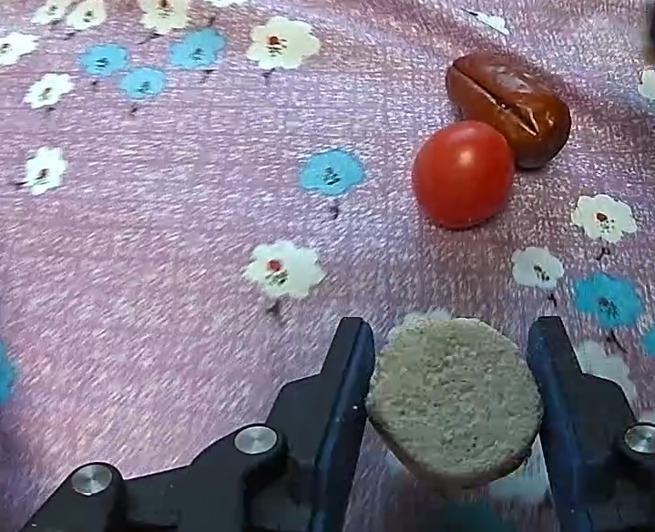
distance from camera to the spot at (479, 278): 15.9 cm.
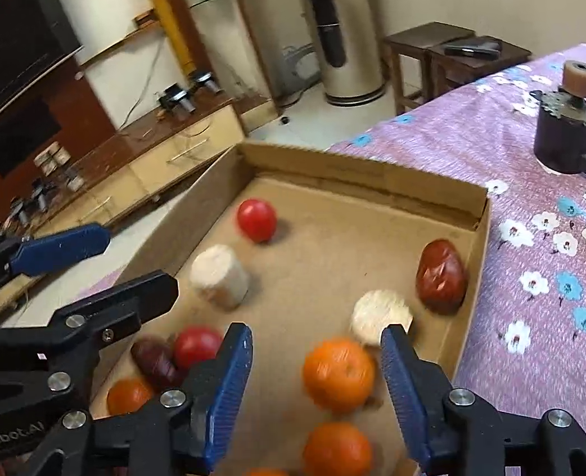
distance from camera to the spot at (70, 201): 144.7 cm.
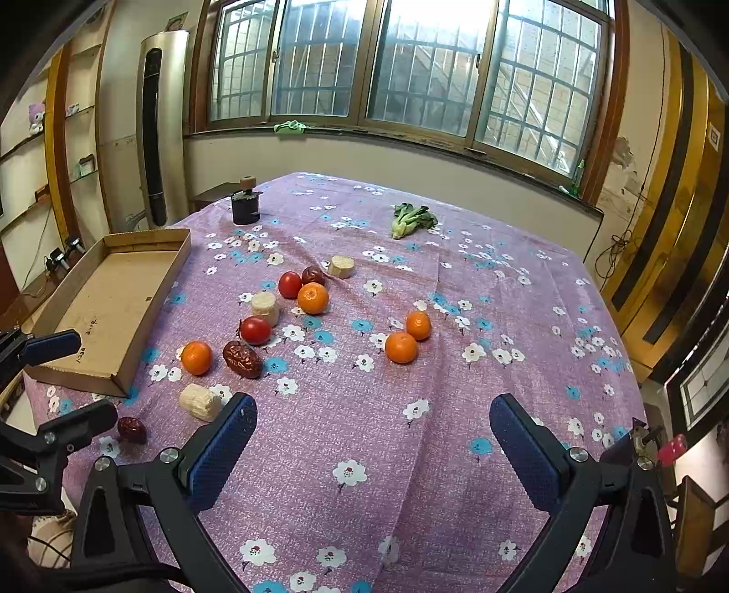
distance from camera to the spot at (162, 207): 148.7 cm.
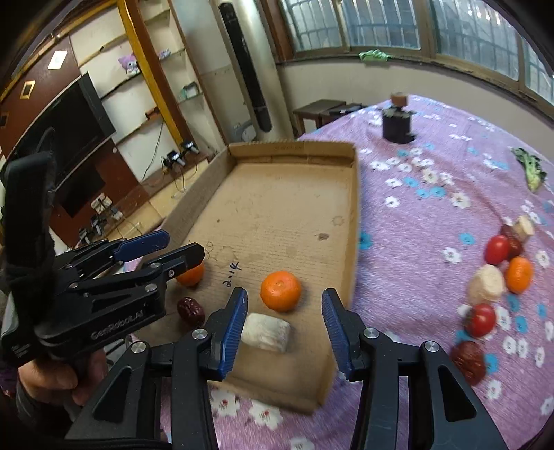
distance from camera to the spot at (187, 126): 160.6 cm.
